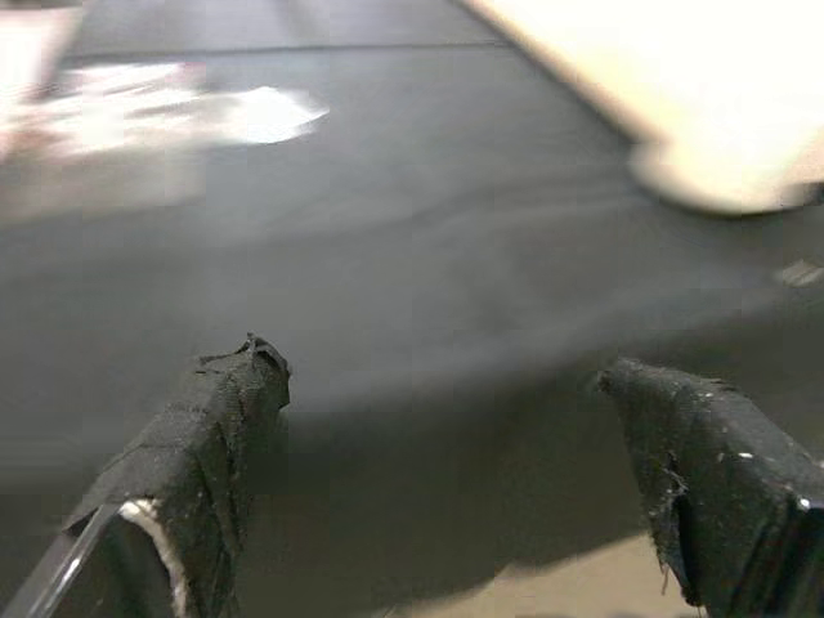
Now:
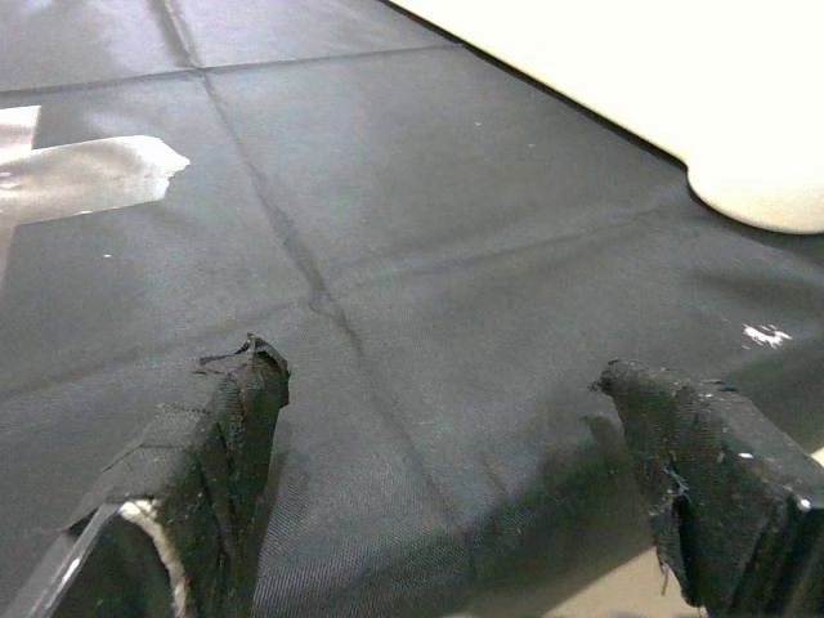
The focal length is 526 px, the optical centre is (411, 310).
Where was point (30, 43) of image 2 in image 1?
[177, 16]
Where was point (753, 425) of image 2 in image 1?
on the gripper
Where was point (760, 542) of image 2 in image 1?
on the gripper
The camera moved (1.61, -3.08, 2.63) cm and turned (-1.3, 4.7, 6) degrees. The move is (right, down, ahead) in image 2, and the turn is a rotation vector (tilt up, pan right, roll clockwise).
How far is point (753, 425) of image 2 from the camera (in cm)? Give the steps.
In image 1: it moves with the camera, so can't triangulate
Estimated depth ≈ 7.0 cm
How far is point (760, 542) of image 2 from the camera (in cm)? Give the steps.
In image 1: it moves with the camera, so can't triangulate
Estimated depth ≈ 6.2 cm
